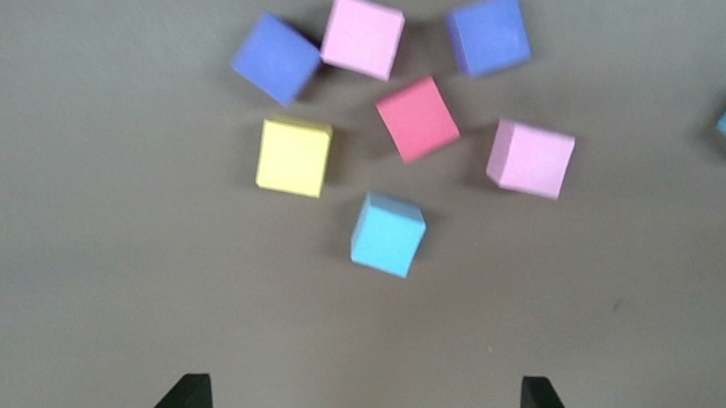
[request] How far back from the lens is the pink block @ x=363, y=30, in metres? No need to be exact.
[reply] 0.47m
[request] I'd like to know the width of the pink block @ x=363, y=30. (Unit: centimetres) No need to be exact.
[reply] 6cm
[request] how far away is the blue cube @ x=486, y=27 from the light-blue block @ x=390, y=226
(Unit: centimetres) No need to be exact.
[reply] 21cm
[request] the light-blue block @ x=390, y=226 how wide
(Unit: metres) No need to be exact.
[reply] 0.07m
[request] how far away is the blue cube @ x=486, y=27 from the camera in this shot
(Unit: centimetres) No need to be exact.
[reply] 48cm
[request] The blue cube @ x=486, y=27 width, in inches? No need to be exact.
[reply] 3in
